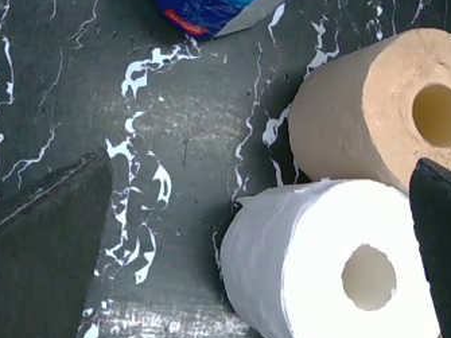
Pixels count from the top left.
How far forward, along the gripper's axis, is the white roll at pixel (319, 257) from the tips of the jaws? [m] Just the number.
0.035
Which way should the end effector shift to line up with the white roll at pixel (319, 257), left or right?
right
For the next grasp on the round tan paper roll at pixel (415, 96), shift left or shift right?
right
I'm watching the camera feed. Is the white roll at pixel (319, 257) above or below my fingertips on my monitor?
below
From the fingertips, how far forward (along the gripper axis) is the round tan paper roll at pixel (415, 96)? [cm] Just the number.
13.5
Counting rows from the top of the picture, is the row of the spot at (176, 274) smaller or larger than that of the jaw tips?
larger
